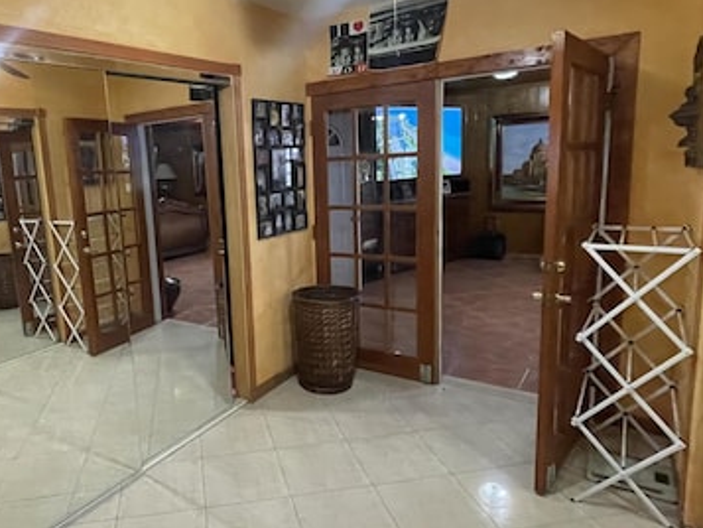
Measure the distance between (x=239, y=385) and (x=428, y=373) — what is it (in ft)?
4.00

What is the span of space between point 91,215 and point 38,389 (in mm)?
928

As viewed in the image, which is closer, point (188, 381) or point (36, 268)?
point (36, 268)

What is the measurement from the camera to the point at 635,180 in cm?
287

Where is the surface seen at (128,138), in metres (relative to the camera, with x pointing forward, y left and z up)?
(2.67, 1.27, 0.71)

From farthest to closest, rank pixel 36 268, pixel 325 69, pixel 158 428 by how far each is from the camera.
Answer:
1. pixel 325 69
2. pixel 158 428
3. pixel 36 268

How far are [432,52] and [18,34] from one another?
2.23 meters

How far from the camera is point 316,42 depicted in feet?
11.0

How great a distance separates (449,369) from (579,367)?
42.5 inches

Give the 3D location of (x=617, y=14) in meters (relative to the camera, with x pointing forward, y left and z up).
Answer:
(2.78, -1.23, 1.22)

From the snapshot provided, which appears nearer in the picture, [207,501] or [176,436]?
[207,501]

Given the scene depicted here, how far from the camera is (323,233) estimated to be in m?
3.59

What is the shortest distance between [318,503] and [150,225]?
6.68 ft

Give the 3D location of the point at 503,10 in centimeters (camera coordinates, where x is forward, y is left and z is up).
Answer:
(295, -77, 137)

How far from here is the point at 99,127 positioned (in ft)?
7.75

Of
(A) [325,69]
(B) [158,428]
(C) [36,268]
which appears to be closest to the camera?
(C) [36,268]

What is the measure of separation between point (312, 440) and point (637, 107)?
232 centimetres

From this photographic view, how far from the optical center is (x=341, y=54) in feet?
10.9

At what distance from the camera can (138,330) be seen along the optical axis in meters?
3.09

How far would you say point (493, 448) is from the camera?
2822 millimetres

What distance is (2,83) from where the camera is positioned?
6.12 feet

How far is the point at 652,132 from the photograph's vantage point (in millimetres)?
2802

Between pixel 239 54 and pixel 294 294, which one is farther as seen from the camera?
pixel 294 294
